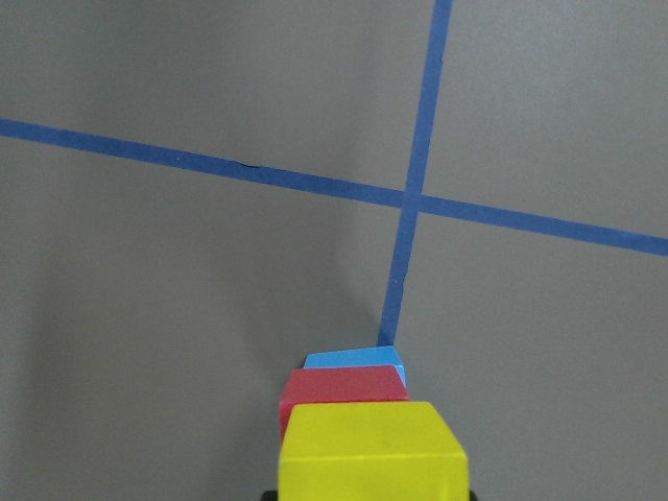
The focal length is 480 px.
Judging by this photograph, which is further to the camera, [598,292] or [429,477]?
[598,292]

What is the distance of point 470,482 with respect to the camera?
280 millimetres

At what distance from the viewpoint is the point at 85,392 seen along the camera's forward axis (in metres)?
0.280

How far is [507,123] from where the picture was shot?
0.278 meters

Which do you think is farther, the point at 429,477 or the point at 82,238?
the point at 82,238

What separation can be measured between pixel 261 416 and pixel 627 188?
0.816 ft

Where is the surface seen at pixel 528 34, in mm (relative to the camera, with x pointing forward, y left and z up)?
(277, -111, 125)

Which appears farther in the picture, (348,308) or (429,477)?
(348,308)

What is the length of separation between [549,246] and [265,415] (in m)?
0.190

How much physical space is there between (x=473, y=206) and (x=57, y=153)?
0.241 meters

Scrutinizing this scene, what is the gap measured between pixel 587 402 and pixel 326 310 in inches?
6.29

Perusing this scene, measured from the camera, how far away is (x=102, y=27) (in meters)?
0.278

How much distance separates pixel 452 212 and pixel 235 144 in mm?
131

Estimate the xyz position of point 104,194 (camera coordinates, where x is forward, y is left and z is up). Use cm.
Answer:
(27.9, 13.2, 3.3)

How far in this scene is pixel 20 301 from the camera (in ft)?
0.917

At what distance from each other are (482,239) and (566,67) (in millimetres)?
110

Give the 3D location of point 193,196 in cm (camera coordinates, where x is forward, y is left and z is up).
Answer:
(27.9, 8.1, 3.2)

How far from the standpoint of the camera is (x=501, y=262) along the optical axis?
27.9 centimetres

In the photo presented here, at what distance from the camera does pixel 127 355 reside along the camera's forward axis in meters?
0.280

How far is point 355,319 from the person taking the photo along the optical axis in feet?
0.917

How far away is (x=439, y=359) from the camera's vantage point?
0.918 ft
